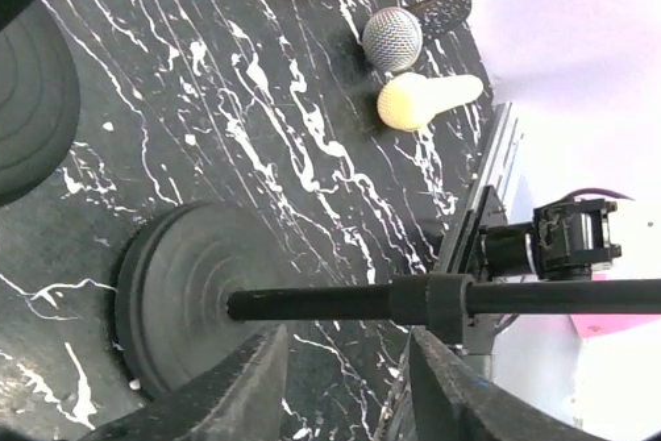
[request] Does the end effector have to travel left to line up with the black metal stand @ column 9, row 79? Return a boolean.
[reply] true
[request] how far do I still have to push forward to be even with the black metal stand @ column 9, row 79
(in cm)
[reply] 11
